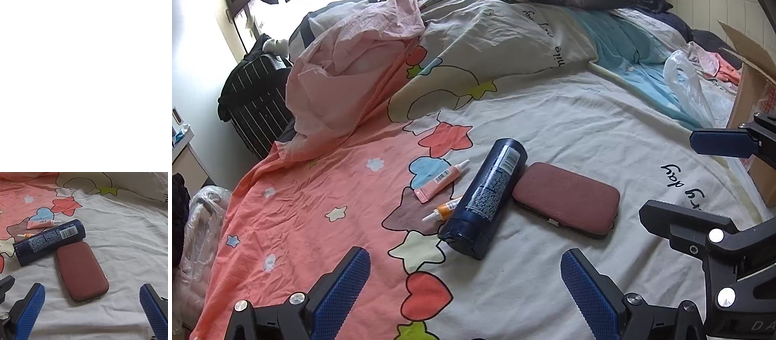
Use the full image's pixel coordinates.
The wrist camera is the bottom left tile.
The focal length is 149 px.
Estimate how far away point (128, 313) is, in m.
0.197
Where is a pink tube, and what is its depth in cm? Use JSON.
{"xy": [41, 224], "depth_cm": 30.3}
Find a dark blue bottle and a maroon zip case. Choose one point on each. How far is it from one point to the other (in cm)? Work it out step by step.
Dark blue bottle: pixel (49, 240), depth ~ 24.8 cm
Maroon zip case: pixel (81, 273), depth ~ 22.6 cm
Gap across the image ~ 7.7 cm
Depth gap = 24.8 - 22.6 = 2.2 cm
Total distance = sqrt(gap across the image**2 + depth gap**2) = sqrt(7.7**2 + 2.2**2) = 8.0 cm
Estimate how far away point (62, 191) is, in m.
0.408
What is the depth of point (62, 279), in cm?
23.1
